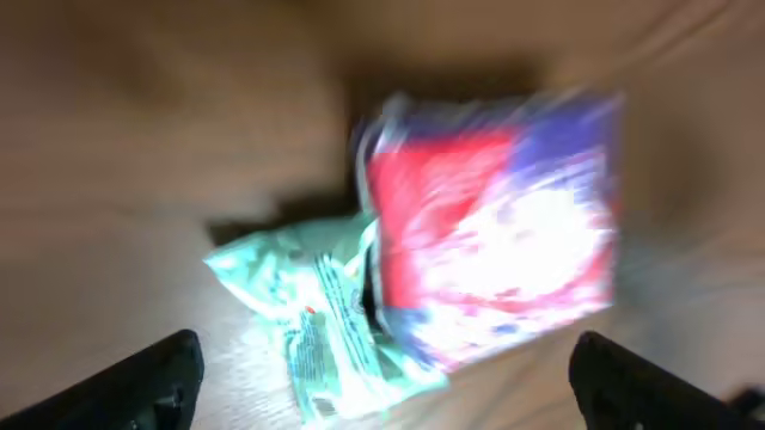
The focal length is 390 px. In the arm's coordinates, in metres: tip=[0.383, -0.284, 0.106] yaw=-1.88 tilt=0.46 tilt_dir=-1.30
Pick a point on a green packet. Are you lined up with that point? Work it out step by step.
Green packet: pixel (291, 269)
Going straight down, the gripper lands at: (308, 253)
Error right in the image ≈ -0.007 m
Error up in the image ≈ -0.007 m
Image right, in the arm's axes = (cos(yaw), sin(yaw)) = (cos(-1.88), sin(-1.88)) = (-0.304, -0.953)
Image up, in the arm's axes = (-sin(yaw), cos(yaw)) = (0.953, -0.304)
Move = error right * image right + error up * image up = -0.007 * (-0.304, -0.953) + (-0.007) * (0.953, -0.304) = (-0.005, 0.009) m
Goal = tip + move = (0.383, -0.284) + (-0.005, 0.009) = (0.378, -0.275) m
Distance to move = sqrt((-0.005)^2 + 0.009^2) = 0.010 m
Lined up (within 0.02 m)? 0.010 < 0.02, so yes
